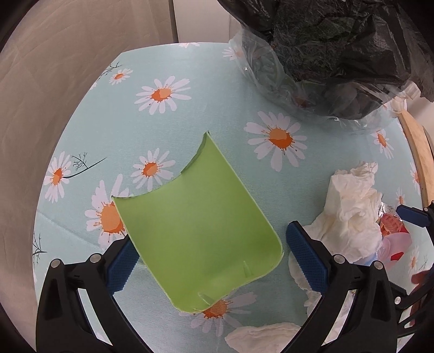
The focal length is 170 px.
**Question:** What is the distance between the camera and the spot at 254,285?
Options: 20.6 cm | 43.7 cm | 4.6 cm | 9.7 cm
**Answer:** 9.7 cm

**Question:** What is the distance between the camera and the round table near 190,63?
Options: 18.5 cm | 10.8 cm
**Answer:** 18.5 cm

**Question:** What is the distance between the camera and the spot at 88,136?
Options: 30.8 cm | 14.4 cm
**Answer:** 14.4 cm

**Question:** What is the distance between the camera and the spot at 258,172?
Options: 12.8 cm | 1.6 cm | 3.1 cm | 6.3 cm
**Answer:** 12.8 cm

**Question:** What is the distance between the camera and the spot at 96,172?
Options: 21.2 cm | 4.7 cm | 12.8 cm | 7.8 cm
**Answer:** 12.8 cm

